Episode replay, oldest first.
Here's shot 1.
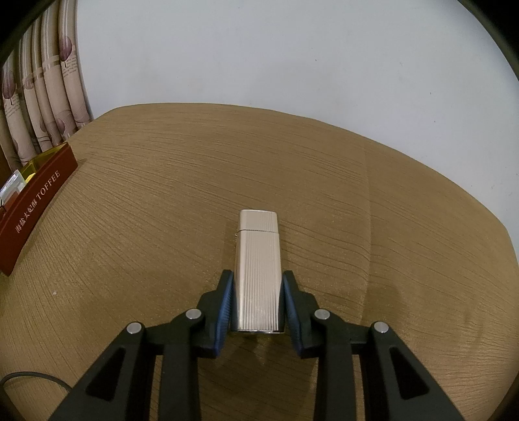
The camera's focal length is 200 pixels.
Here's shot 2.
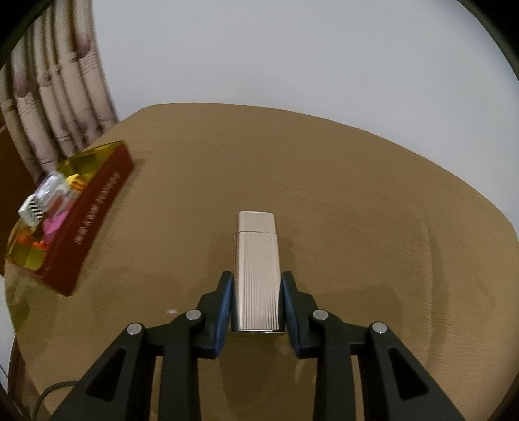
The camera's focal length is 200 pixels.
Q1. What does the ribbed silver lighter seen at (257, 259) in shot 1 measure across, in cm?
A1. 2.7 centimetres

